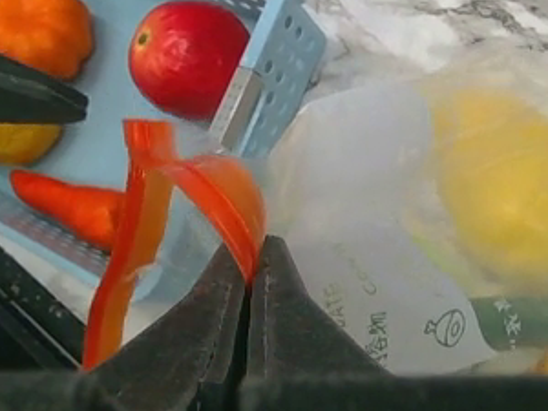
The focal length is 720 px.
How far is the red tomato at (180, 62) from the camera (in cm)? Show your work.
True size ≈ 7.2 cm
Edge pixels: (159, 106), (209, 2)
Size in the image = √((209 − 159)² + (106 − 2)²) = 115 px
Distance = focal length × true size ÷ size in the image = 720 × 7.2 ÷ 115 = 45.1 cm
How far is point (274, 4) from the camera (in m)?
0.397
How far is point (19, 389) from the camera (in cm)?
3.5
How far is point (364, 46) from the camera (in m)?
0.462
